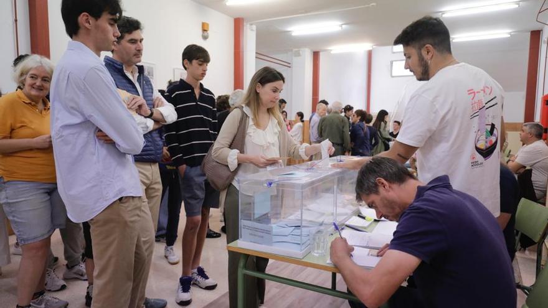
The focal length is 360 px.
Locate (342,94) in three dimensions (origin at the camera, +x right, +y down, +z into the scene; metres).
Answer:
(2.41, -2.07, 12.45)

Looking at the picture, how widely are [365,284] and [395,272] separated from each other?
0.12 meters

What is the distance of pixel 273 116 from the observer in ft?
7.20

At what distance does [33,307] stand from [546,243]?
3916 millimetres

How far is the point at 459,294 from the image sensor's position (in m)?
1.11

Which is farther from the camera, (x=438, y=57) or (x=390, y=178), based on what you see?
(x=438, y=57)

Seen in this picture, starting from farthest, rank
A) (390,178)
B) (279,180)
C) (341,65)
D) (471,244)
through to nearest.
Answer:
(341,65)
(279,180)
(390,178)
(471,244)

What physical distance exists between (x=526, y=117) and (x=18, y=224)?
9.95 meters

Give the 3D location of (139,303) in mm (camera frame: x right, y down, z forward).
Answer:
(-696, 778, 1842)

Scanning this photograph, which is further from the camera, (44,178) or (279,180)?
(44,178)

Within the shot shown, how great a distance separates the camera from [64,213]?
2291 millimetres

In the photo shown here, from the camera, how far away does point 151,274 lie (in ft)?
9.57

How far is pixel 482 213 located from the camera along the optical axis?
3.92 ft

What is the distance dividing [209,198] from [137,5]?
362 cm

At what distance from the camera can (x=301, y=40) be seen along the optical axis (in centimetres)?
951

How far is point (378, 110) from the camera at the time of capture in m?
12.4

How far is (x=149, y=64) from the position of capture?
5.29 metres

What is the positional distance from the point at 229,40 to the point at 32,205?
5662mm

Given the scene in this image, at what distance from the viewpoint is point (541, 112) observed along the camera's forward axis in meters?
4.76

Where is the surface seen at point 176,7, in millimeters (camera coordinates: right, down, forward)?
(-1592, -2401, 5805)

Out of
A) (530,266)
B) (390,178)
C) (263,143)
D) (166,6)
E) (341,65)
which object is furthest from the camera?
(341,65)

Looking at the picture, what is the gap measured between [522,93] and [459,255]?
1139 centimetres

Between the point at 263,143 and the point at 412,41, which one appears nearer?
the point at 412,41
